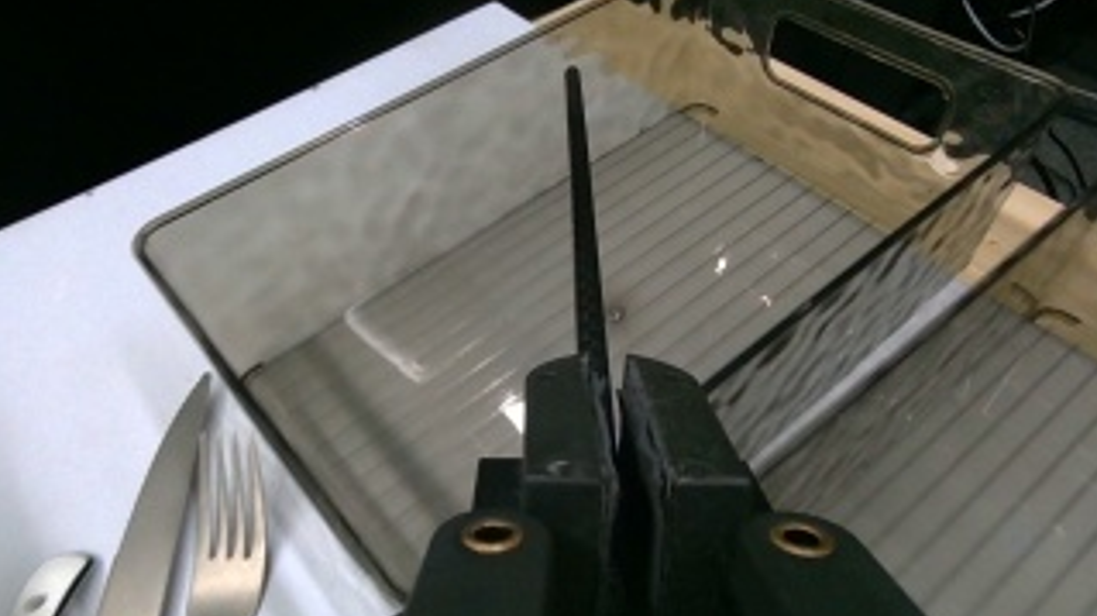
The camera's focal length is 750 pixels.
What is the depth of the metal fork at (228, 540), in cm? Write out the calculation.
Physical size ≈ 2.3 cm
Opposite edges: (196, 538), (264, 544)
Size in pixels = sqrt((264 - 196)^2 + (544 - 538)^2) = 68 px
Depth = focal length * physical size / size in pixels = 750 * 2.3 / 68 = 25.4 cm
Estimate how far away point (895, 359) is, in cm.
18.0
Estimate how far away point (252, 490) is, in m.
0.251
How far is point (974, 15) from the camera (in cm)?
119.1
